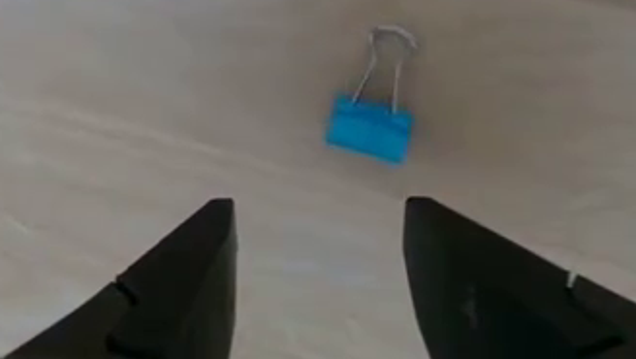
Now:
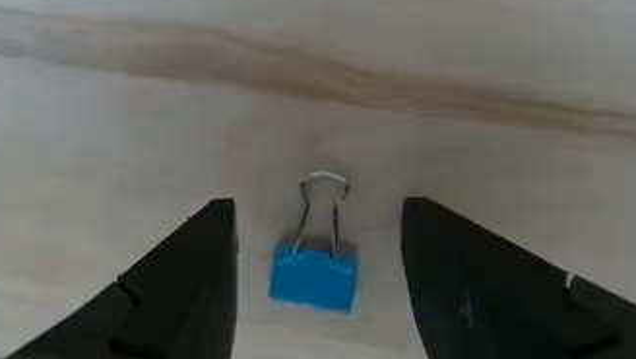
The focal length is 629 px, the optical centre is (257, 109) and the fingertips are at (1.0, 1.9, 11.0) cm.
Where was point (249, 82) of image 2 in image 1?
out of view
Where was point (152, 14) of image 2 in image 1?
out of view
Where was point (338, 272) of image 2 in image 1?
[394, 125]
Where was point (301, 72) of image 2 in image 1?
out of view
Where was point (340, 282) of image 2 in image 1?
[395, 135]
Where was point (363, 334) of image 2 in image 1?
[408, 188]
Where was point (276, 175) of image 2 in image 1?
[346, 27]
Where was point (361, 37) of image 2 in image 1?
out of view
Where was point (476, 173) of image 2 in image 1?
[537, 44]
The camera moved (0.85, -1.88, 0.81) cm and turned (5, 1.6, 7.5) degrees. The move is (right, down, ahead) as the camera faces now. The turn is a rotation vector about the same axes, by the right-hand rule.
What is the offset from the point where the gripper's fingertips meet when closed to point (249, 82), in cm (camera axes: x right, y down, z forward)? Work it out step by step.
In image 1: out of view, so can't triangulate
Estimated depth ≈ 11.0 cm
Right of the camera = (x - centre x) * depth / focal length = (249 - 257) * 11.0 / 629 = -0.1 cm
Down from the camera = (y - centre y) * depth / focal length = (82 - 109) * 11.0 / 629 = -0.5 cm
Offset = (right, down, depth) - fingertips = (-0.1, -0.5, 11.0) - (1.0, 1.9, 11.0) = (-1.1, -2.4, 0.0) cm
Between the fingers? no
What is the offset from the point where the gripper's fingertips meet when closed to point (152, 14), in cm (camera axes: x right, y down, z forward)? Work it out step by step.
In image 1: out of view, so can't triangulate
Estimated depth ≈ 11.2 cm
Right of the camera = (x - centre x) * depth / focal length = (152 - 257) * 11.2 / 629 = -1.9 cm
Down from the camera = (y - centre y) * depth / focal length = (14 - 109) * 11.2 / 629 = -1.7 cm
Offset = (right, down, depth) - fingertips = (-1.9, -1.7, 11.2) - (1.0, 1.9, 11.0) = (-2.9, -3.6, 0.2) cm
Between the fingers? no
